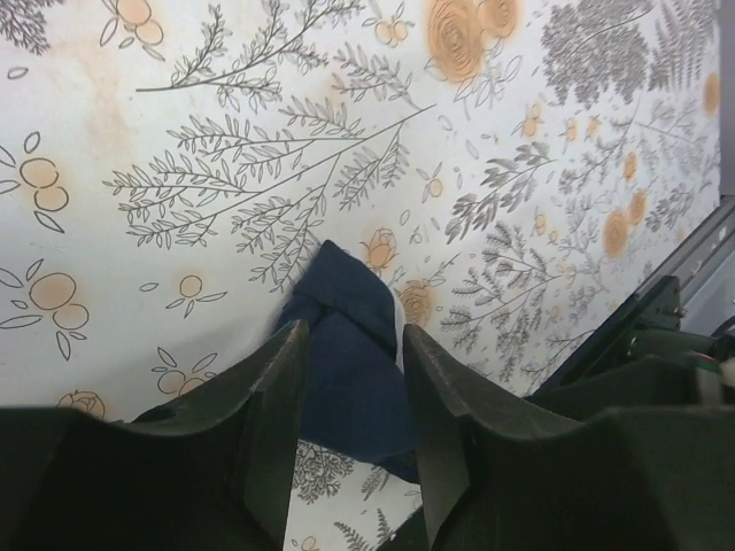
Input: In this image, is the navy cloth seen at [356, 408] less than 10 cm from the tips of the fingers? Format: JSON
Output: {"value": true}
